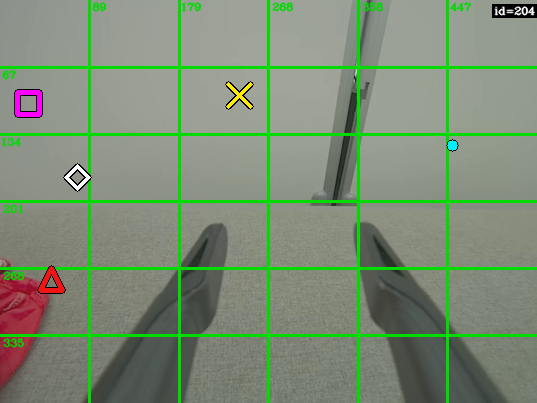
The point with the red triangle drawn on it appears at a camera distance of 29.7 centimetres.
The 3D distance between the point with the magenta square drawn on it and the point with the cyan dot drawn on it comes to 92.3 centimetres.
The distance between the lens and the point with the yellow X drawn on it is 68.1 centimetres.
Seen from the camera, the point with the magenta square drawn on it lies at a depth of 66.3 centimetres.
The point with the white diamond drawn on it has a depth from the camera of 74.1 centimetres.
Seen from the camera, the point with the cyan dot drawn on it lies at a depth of 74.5 centimetres.
